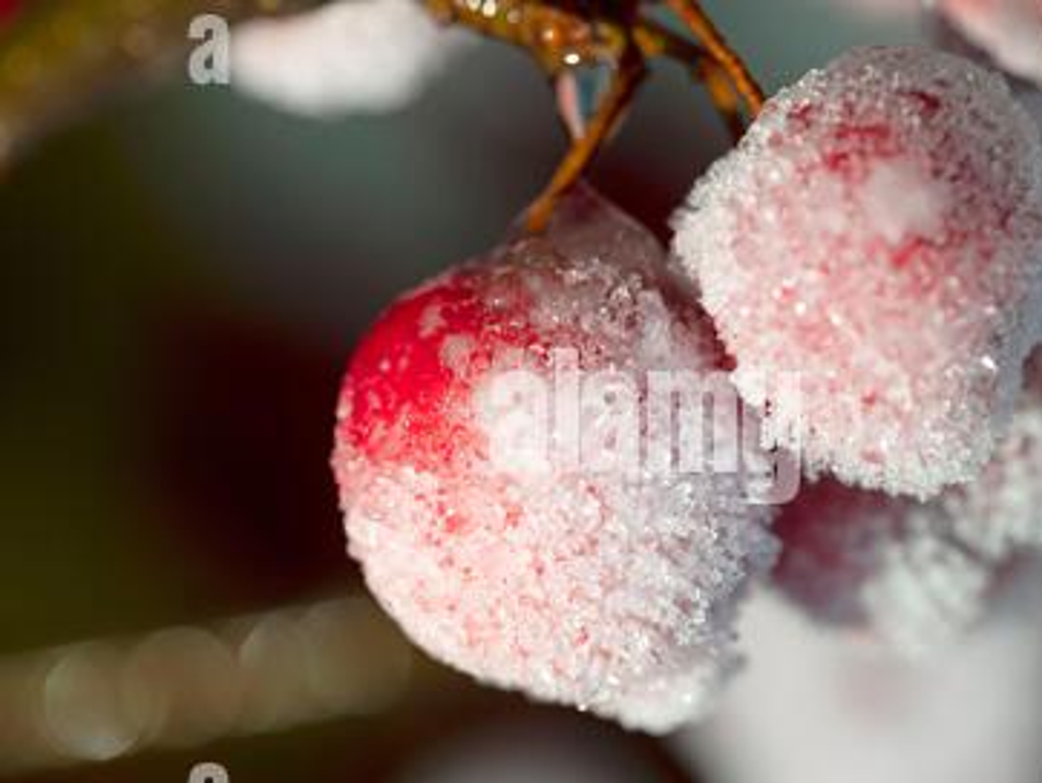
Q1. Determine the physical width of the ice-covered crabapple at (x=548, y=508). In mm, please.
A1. approx. 11 millimeters

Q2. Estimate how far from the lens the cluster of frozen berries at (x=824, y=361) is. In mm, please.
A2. approx. 61 millimeters

